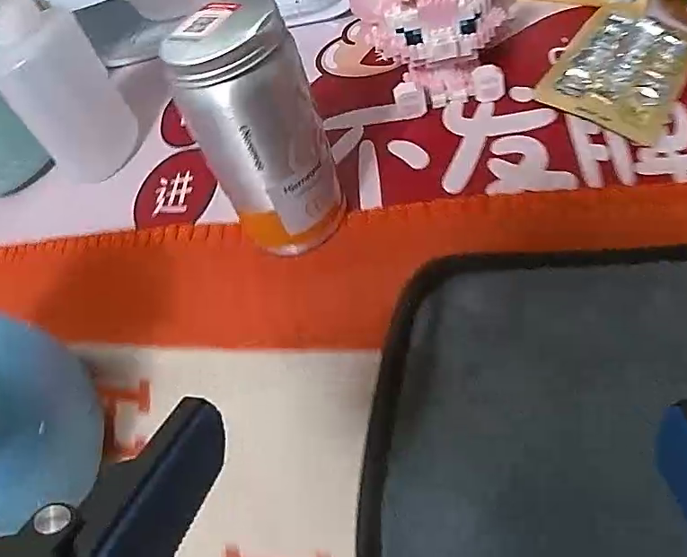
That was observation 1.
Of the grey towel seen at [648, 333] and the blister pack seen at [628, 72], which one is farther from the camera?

blister pack

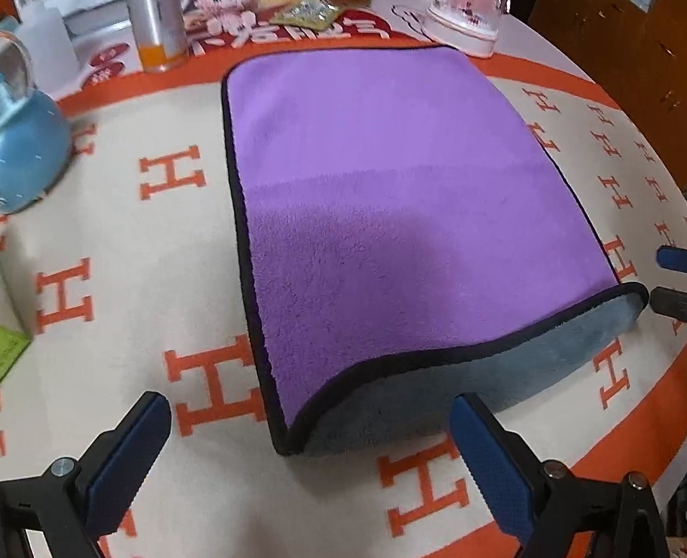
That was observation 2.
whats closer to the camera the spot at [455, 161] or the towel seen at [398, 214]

towel seen at [398, 214]

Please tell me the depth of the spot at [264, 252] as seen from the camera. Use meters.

0.19

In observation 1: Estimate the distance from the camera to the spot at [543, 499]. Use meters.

0.17

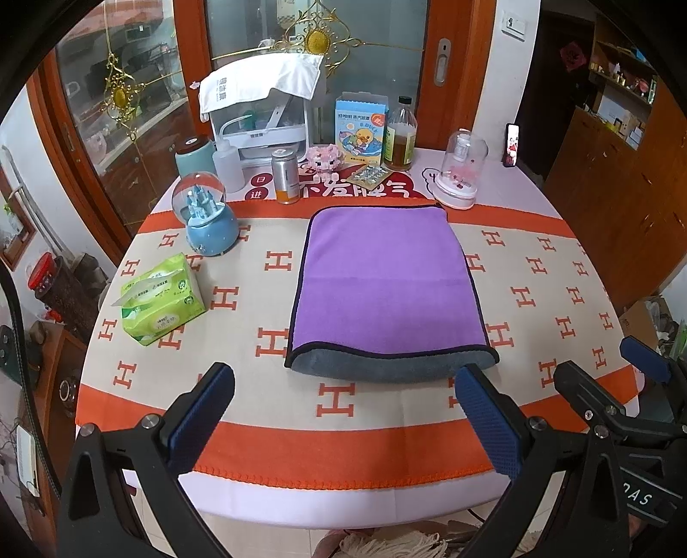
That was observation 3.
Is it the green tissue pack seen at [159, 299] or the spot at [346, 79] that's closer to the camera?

green tissue pack seen at [159, 299]

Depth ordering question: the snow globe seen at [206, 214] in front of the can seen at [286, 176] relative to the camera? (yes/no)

yes

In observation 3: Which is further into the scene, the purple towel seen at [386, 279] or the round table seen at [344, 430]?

purple towel

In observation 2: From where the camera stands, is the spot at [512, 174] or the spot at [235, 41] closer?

spot at [512, 174]

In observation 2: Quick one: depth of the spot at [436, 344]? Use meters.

0.18

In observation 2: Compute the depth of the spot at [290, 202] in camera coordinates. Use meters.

0.20

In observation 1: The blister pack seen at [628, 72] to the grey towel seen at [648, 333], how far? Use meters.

0.16

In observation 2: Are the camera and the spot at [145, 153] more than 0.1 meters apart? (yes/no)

yes

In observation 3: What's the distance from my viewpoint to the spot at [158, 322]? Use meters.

0.32

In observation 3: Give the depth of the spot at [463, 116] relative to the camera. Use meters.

0.63

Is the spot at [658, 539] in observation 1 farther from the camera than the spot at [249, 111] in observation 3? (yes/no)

no

